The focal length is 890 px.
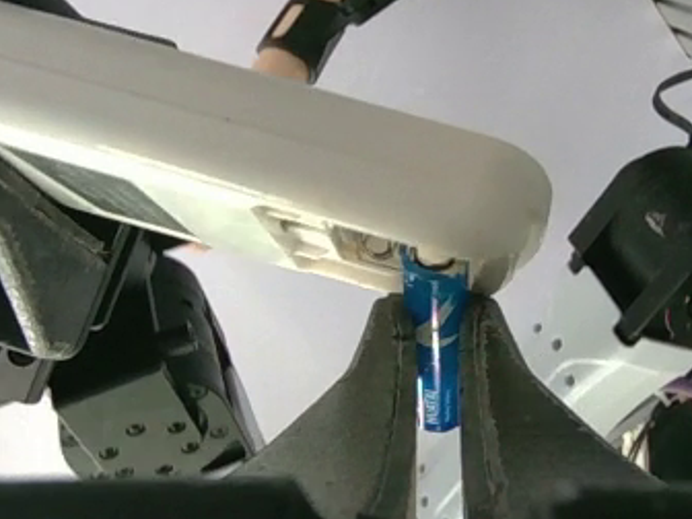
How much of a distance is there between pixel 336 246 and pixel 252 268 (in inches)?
24.21

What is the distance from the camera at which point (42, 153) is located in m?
0.113

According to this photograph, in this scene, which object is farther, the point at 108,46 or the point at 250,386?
the point at 250,386

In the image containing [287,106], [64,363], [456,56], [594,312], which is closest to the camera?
[287,106]

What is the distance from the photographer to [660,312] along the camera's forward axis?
14.25 inches

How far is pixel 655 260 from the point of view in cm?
36.9

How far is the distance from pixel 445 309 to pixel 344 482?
0.049m

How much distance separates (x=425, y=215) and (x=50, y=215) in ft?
0.235

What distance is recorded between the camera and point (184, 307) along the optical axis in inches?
12.92

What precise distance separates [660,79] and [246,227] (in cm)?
63.5

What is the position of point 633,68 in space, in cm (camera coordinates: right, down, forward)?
(22.9, -15.2, 67.9)

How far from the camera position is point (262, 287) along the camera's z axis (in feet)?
2.427

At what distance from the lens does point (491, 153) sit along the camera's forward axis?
0.333ft

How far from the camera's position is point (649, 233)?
37.5 cm

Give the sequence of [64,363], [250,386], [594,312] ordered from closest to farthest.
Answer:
1. [64,363]
2. [594,312]
3. [250,386]

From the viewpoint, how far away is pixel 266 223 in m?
0.119

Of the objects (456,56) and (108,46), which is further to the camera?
(456,56)

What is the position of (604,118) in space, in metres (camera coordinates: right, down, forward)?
(0.209, -0.114, 0.694)

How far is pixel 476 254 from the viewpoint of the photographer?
104 millimetres

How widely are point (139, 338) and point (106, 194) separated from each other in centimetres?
17.5

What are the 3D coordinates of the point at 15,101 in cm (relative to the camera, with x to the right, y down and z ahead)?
(-3.8, -1.9, 10.8)

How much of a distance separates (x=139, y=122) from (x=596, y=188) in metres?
0.652

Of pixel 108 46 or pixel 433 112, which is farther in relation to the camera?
pixel 433 112
